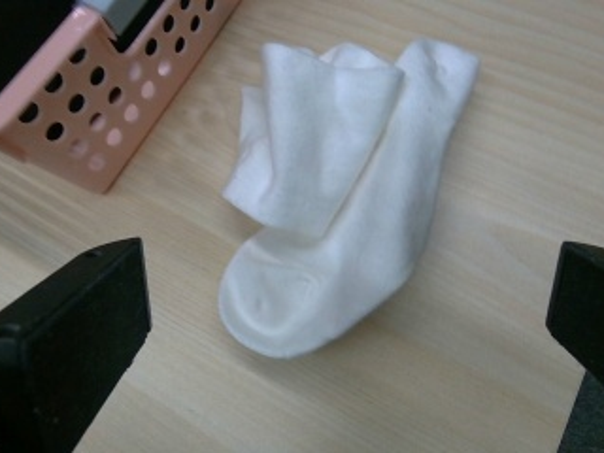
**Question:** Estimate depth: the spot at (x=104, y=325).
[A] 2.8 inches
[B] 4.4 inches
**Answer:** A

**Question:** Straight-line distance, the socks @ (x=340, y=189) to the spot at (x=104, y=325)?
[A] 4.9 inches
[B] 13.5 inches
[C] 8.2 inches
[D] 22.5 inches
**Answer:** A

**Question:** If I'm looking through this camera, how far away is the socks @ (x=340, y=189)?
[A] 14.6 inches
[B] 7.1 inches
**Answer:** B

**Question:** Now find how far the spot at (x=295, y=87) is from the spot at (x=469, y=89).
[A] 2.0 inches
[B] 5.6 inches
[C] 3.4 inches
[D] 9.5 inches
**Answer:** C

**Question:** Am I right that the spot at (x=63, y=301) is closer to the camera than the spot at (x=297, y=80), or not?
[A] No
[B] Yes
**Answer:** B

**Question:** Camera-to-spot at (x=427, y=361) range?
[A] 15.5 inches
[B] 7.1 inches
[C] 33.9 inches
**Answer:** B

**Question:** Camera distance of the spot at (x=295, y=87)?
[A] 11.4 inches
[B] 7.0 inches
**Answer:** B

**Question:** Distance of the spot at (x=63, y=301) relative to the spot at (x=297, y=80)?
[A] 8.2 inches
[B] 5.6 inches
[C] 12.1 inches
**Answer:** B

